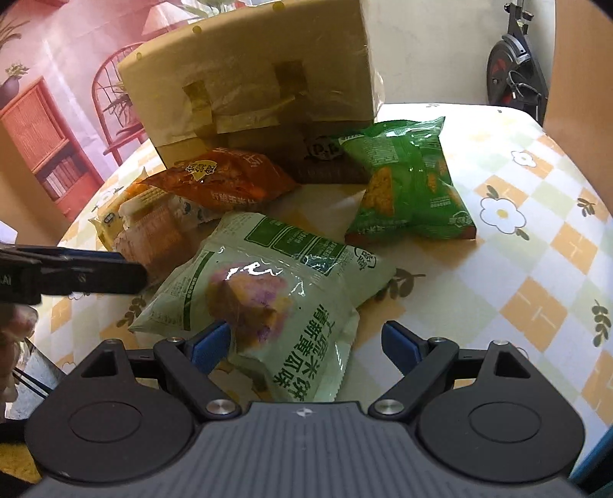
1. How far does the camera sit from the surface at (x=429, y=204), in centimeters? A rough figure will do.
Approximately 23cm
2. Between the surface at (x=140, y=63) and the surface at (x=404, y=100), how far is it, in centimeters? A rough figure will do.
Approximately 164cm
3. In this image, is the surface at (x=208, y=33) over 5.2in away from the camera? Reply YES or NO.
YES
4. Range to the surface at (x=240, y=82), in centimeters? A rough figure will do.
Approximately 25cm
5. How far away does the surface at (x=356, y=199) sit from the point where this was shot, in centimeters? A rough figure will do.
Approximately 31cm
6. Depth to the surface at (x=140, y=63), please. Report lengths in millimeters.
Approximately 238mm
